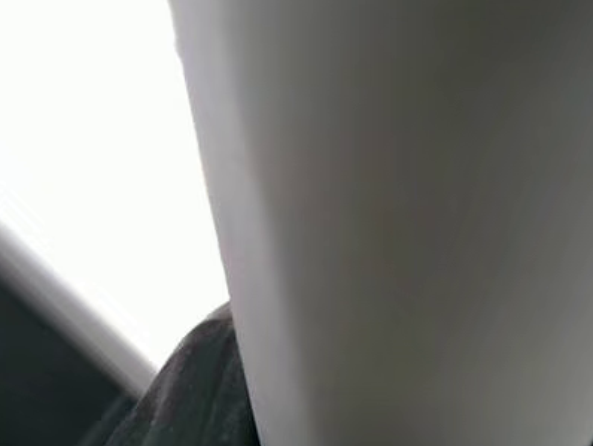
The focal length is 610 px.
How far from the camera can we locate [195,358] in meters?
0.07

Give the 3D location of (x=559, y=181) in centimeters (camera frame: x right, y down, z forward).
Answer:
(2.2, -0.3, 4.9)

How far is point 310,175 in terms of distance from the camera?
0.06 meters

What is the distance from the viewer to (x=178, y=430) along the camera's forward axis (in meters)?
0.06

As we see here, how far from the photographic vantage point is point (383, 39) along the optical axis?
4.7cm

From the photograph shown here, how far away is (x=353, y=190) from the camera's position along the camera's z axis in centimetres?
5.3

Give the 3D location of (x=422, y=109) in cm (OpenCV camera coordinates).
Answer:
(1.0, -0.9, 4.8)

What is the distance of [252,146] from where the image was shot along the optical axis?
0.06m

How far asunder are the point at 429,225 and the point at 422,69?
1.3cm

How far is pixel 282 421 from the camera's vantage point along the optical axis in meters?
0.06

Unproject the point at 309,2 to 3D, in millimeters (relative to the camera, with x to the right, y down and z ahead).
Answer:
(1, -18, 49)

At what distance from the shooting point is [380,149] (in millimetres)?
50

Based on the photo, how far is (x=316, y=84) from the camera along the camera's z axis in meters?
0.05
